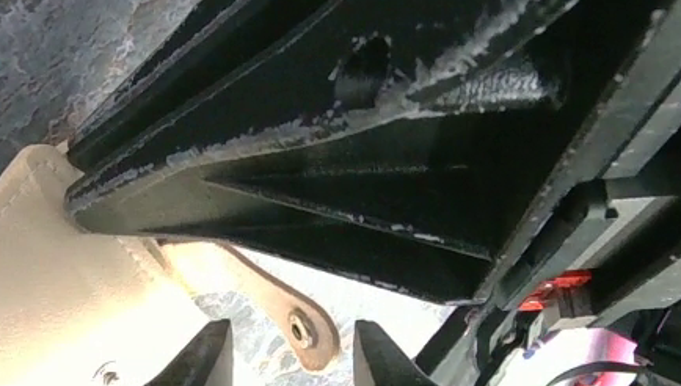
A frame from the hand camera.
Input: How far away from the viewer does the spot at pixel (13,116) sit, in meters? No need to be exact.
Output: The spot at pixel (13,116) sits about 0.13 m away.
Input: What's the depth to the spot at pixel (358,341), in meters? No need to be exact.
Output: 0.13 m.
Input: How much distance lies between the spot at pixel (13,116) and the spot at pixel (421,104), point to point, in meters? No need to be exact.
Output: Approximately 0.09 m.
Input: Which one is more in the foreground, the spot at pixel (421,104) or the spot at pixel (375,176)?
Output: Should be the spot at pixel (421,104).
Input: Which of the spot at pixel (27,185) and the spot at pixel (669,90) is the camera farther from?
Output: Looks like the spot at pixel (27,185).
Input: Tell me how far into the scene the spot at pixel (397,162) sits, measured from the camera. In meters, please. No need to be exact.
Output: Close to 0.11 m.
Input: Between the spot at pixel (375,176) and the spot at pixel (358,341), what's the distance, in meters? No need to be exact.
Output: Somewhere around 0.03 m.
